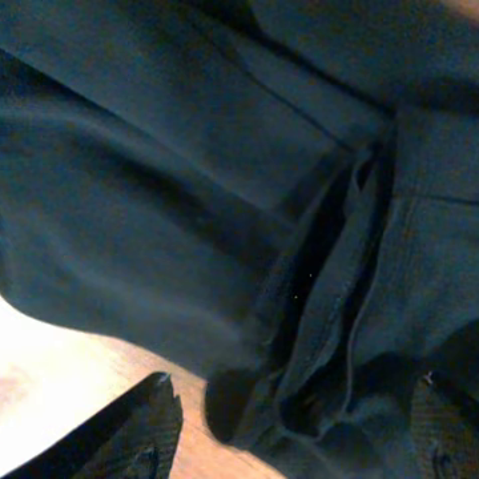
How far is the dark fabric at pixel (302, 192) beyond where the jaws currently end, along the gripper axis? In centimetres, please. 10.5
